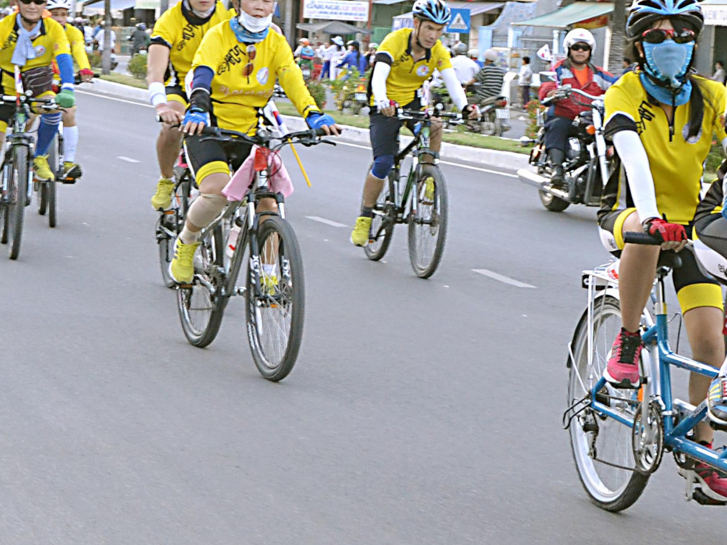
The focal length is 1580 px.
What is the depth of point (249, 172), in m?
7.812
